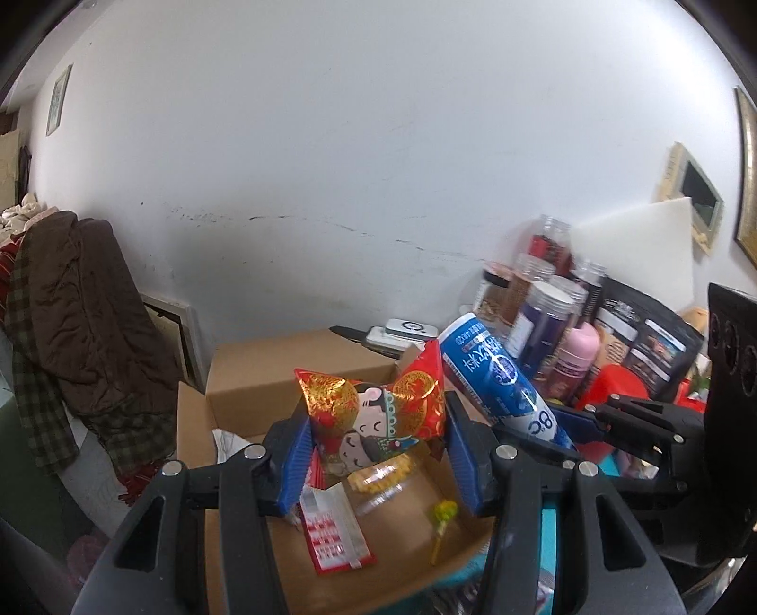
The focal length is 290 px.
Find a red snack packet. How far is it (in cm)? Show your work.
Pixel: (364, 424)
Opposite edges: (312, 424), (443, 396)
Size in pixels = sqrt((443 - 312)**2 + (424 - 396)**2) = 134 px
Physical size ~ 4.7 cm
Distance = focal length * physical size / size in pixels = 290 * 4.7 / 134 = 10.2 cm
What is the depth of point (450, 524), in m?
0.26
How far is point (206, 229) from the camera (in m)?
0.57
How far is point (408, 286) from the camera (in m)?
0.54
